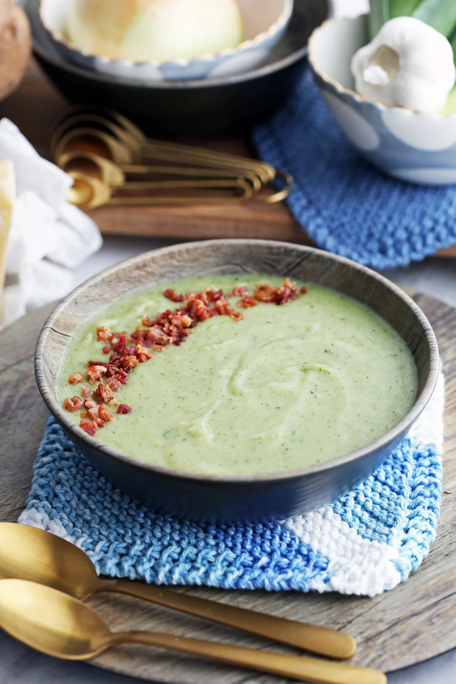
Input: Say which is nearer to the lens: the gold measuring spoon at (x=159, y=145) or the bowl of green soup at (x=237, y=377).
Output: the bowl of green soup
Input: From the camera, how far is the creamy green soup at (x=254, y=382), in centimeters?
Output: 51.4cm
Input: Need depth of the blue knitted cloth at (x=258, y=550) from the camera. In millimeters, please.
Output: 478mm
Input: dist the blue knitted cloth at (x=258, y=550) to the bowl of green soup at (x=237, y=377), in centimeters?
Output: 8.0cm
